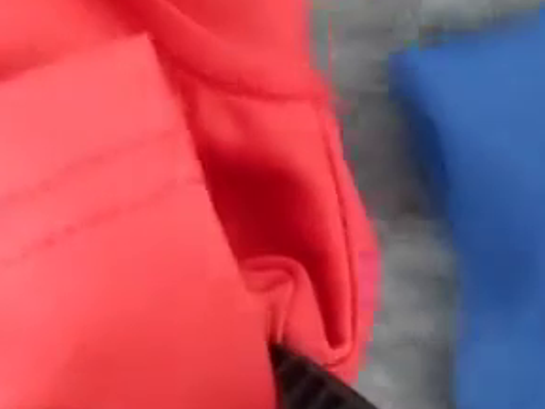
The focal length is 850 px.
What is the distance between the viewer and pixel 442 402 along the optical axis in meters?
0.20

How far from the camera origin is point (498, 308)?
0.567 feet

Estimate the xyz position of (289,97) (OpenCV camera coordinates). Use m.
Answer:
(0.003, -0.020, 0.156)

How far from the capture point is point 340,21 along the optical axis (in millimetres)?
179

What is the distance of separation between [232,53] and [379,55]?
0.136 feet

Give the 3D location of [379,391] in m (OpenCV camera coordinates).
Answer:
(0.026, 0.045, 0.201)

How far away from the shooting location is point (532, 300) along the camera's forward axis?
0.560 ft

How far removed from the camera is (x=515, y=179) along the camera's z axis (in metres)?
0.16

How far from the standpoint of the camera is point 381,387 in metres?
0.20

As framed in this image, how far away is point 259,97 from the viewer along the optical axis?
155 mm

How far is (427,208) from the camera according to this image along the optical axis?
191mm

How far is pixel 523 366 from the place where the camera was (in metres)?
0.17

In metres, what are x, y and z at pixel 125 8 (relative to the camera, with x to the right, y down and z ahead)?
(-0.026, -0.034, 0.150)
